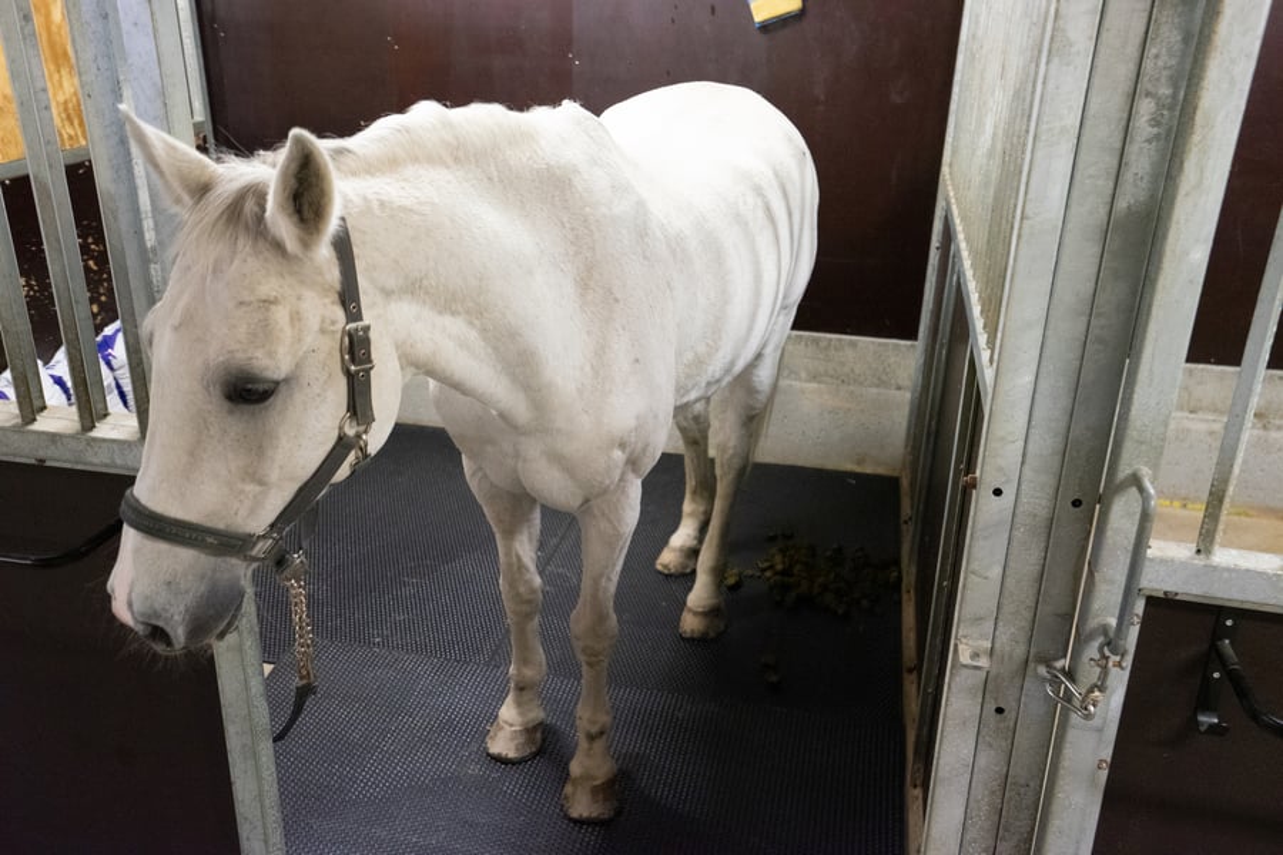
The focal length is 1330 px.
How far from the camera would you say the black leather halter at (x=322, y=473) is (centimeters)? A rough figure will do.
Depth: 196 centimeters.
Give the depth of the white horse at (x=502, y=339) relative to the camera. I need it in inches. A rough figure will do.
Around 86 inches.
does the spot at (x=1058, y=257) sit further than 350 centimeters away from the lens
nope
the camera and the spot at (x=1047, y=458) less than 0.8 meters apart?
nope
